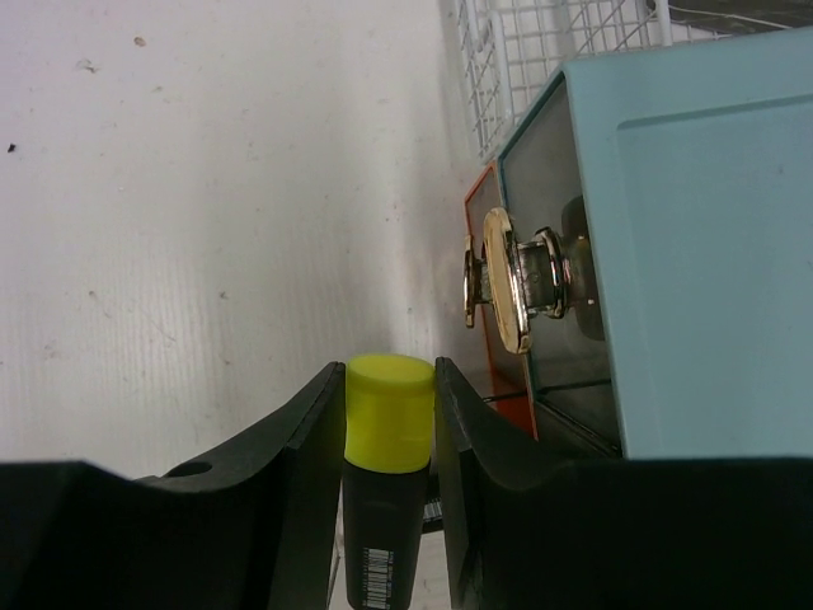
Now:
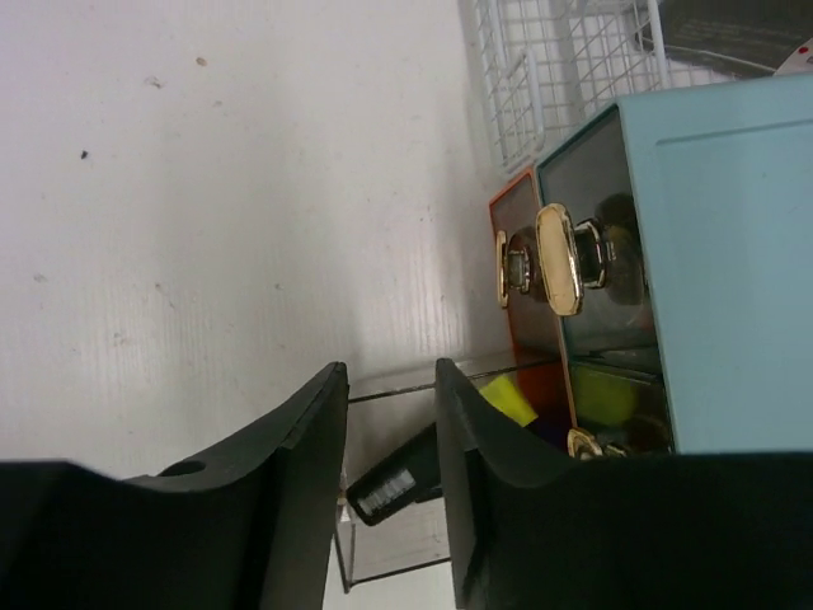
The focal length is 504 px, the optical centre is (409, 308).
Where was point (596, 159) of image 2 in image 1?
[548, 149]
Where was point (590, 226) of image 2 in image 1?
[544, 238]
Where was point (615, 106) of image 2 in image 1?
[562, 75]
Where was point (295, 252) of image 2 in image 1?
[242, 256]
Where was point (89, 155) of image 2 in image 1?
[17, 149]
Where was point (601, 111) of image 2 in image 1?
[549, 84]
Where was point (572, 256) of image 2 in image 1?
[515, 277]
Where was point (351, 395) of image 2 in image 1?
hidden
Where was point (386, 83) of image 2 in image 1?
[348, 62]
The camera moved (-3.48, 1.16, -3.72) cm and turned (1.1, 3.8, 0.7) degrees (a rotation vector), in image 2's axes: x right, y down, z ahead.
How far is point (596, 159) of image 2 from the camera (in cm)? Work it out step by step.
In image 1: (548, 149)
Lens distortion: small
Without the rotation = (548, 149) rotated by (-1.1, -3.8, -0.7) degrees = (510, 161)
Disparity in x = 510 - 596 = -86 px
Pixels from centre = 510 - 409 = 101 px
Depth = (focal length * move right - pixels from centre * move ahead) / disparity = (504 * (-3.48) - 101 * (-3.72)) / (-86) = (-1753.92 - (-375.72)) / (-86) = -1378.2 / (-86) = 16.0 cm
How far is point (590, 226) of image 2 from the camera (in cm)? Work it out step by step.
In image 1: (544, 238)
Lens distortion: small
Without the rotation = (544, 238) rotated by (-1.1, -3.8, -0.7) degrees = (508, 247)
Disparity in x = 508 - 590 = -82 px
Pixels from centre = 508 - 409 = 99 px
Depth = (focal length * move right - pixels from centre * move ahead) / disparity = (504 * (-3.48) - 99 * (-3.72)) / (-82) = (-1753.92 - (-368.28)) / (-82) = -1385.64 / (-82) = 16.9 cm
